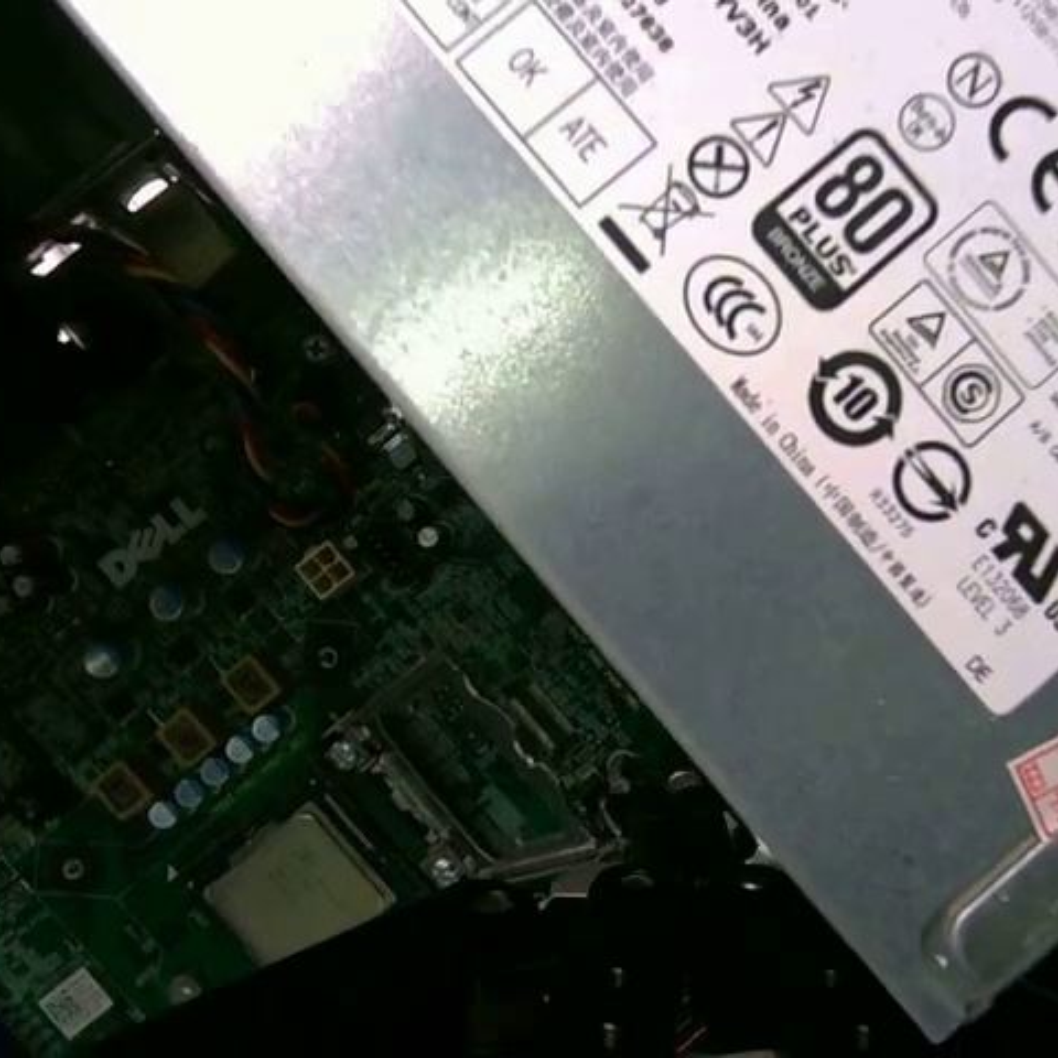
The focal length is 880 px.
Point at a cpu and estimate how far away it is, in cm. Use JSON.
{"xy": [298, 884], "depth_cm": 19.6}
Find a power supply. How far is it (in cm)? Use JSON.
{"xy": [816, 441], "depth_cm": 6.3}
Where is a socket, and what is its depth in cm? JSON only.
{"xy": [474, 772], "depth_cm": 20.3}
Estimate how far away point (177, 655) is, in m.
0.199
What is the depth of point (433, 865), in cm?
20.0
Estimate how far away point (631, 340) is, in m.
0.062
